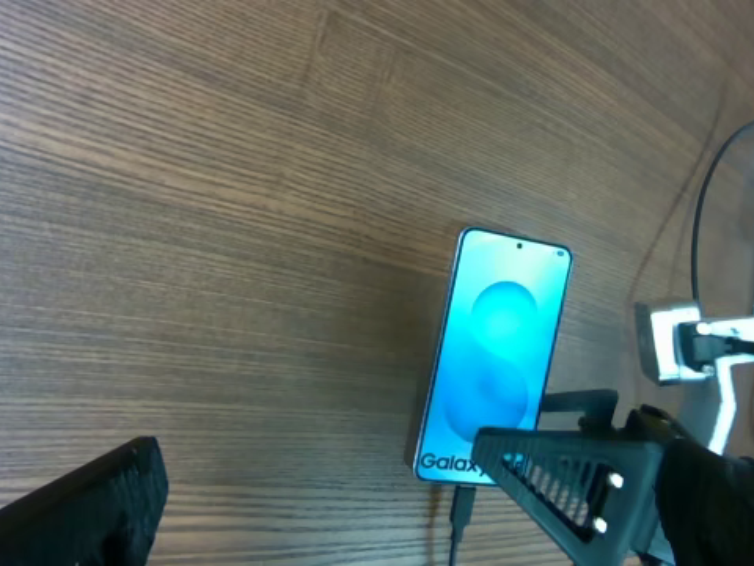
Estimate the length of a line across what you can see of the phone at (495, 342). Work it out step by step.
Physical size ≈ 14.8 cm
Endpoints: (465, 483), (518, 238)
Size in the image = √((518 - 465)² + (483 - 238)²) = 251 px
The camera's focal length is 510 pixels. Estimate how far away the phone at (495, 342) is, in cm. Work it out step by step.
Distance = focal length × physical size / size in the image = 510 × 14.8 / 251 = 30.1 cm
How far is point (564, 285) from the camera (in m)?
0.322
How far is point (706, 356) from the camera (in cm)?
23.2
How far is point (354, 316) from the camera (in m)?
0.257
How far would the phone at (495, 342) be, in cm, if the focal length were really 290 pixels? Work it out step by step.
Distance = focal length × physical size / size in the image = 290 × 14.8 / 251 = 17.1 cm
